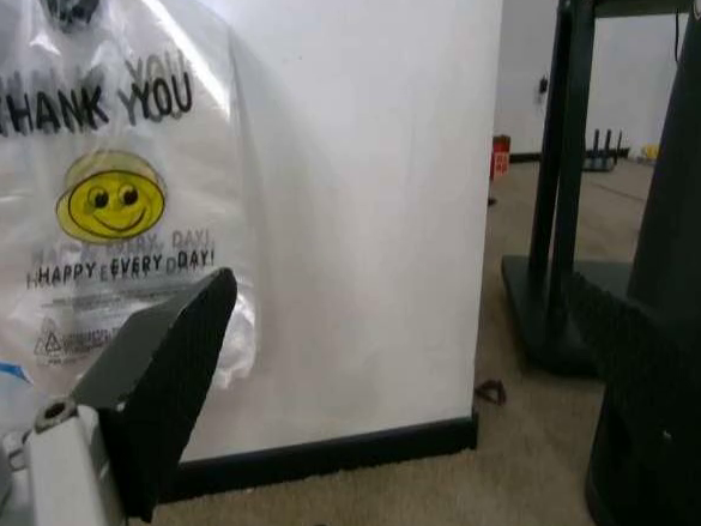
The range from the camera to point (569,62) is 0.83 m.
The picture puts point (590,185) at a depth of 2.26 m.
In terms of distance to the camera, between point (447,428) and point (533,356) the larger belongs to point (533,356).
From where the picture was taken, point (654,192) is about 0.46 m away.
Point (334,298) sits 0.57 m from the camera.
